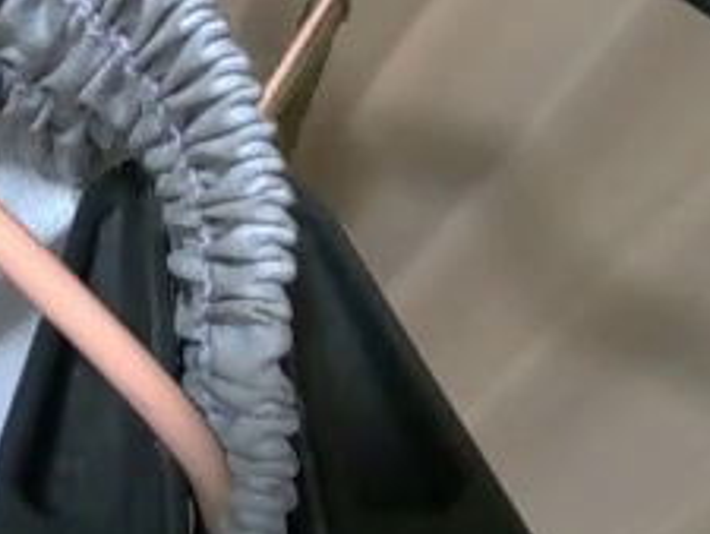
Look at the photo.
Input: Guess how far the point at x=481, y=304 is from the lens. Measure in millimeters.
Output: ~659 mm
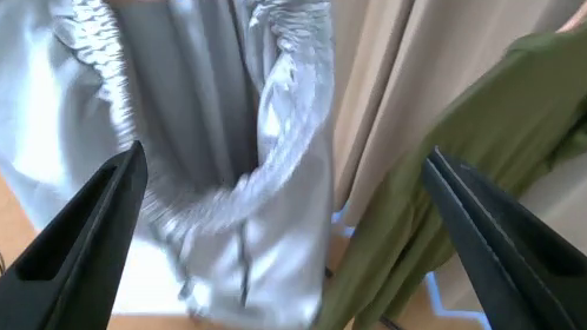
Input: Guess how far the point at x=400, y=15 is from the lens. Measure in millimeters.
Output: ~627 mm
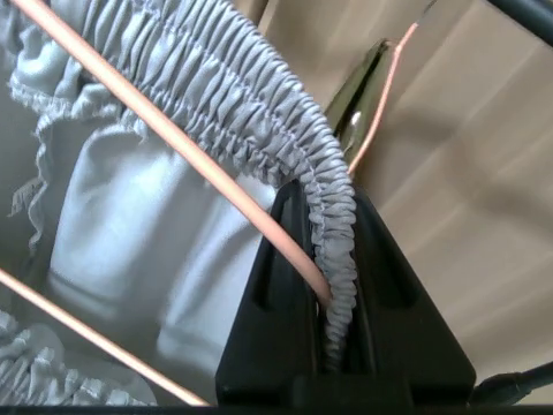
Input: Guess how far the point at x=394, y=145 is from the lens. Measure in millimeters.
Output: ~555 mm
